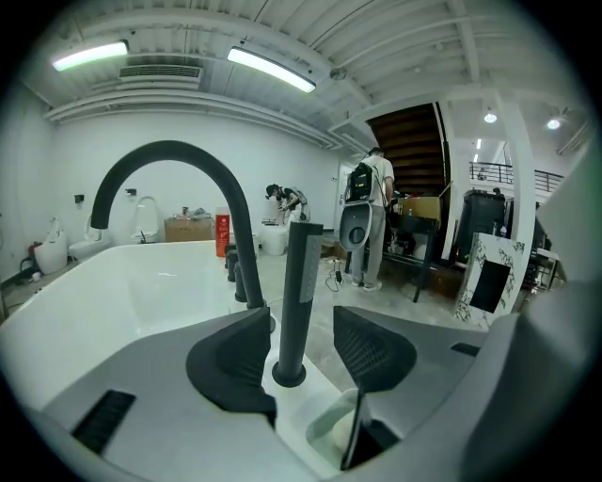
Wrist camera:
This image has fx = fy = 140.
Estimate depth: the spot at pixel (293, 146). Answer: 383.5cm
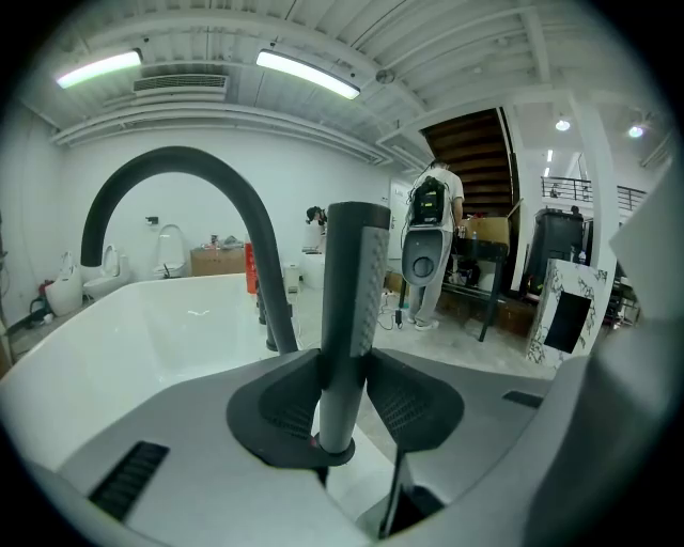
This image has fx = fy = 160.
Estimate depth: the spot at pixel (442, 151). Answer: 321.8cm
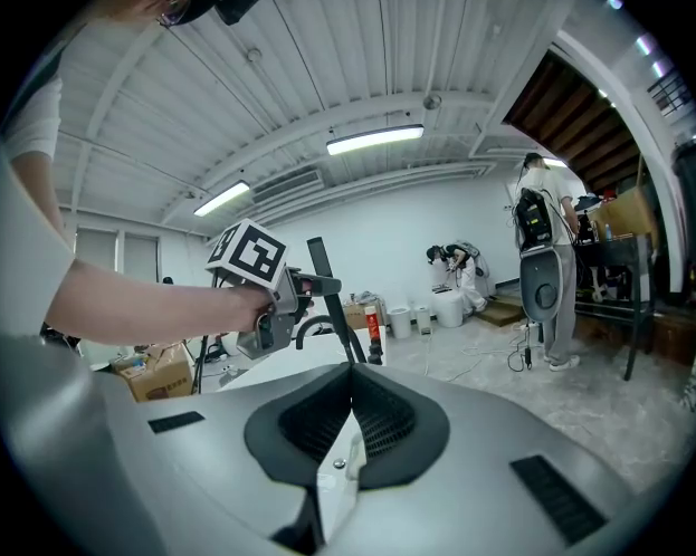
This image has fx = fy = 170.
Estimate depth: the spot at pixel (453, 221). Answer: 362.5cm
